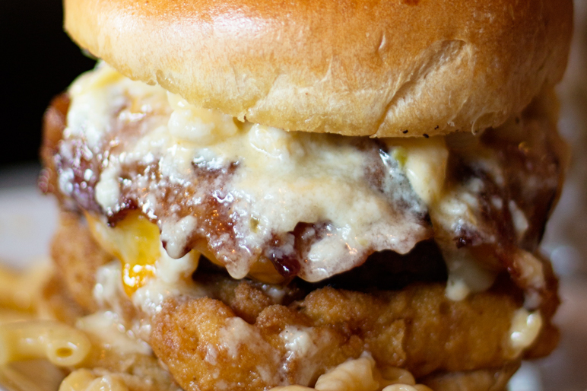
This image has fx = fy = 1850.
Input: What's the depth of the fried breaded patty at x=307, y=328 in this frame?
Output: approximately 404 mm
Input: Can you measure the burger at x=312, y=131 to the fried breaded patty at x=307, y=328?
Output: approximately 45 mm
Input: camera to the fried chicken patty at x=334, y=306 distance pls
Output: approximately 407 mm
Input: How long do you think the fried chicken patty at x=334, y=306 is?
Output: approximately 111 mm
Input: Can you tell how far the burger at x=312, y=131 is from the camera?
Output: approximately 393 mm
